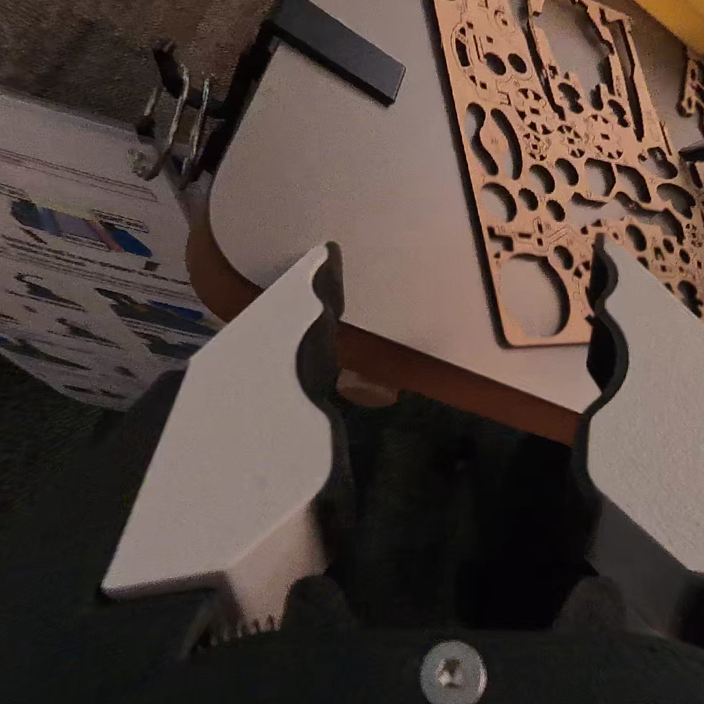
How far from the camera would you say the surface at (478, 26) is?
A) 4 inches
B) 2 inches
C) 8 inches
D) 1 inch
-> C
The surface at (459, 58) or the surface at (433, 609), farther from camera?
A) the surface at (433, 609)
B) the surface at (459, 58)
-> A
distance from camera to the surface at (286, 219)?
A) 6 inches
B) 11 inches
-> A
Okay, the surface at (659, 341) versus the surface at (539, 563): which one's closer to the camera?
A) the surface at (659, 341)
B) the surface at (539, 563)
-> A
Work out how far the surface at (440, 79) is from the camera's viewpoint.
A) 8 inches
B) 33 inches
C) 16 inches
-> A
Give me the direct distance from the surface at (433, 609) to the surface at (459, 58).
A) 27 inches
B) 13 inches
C) 6 inches
-> A
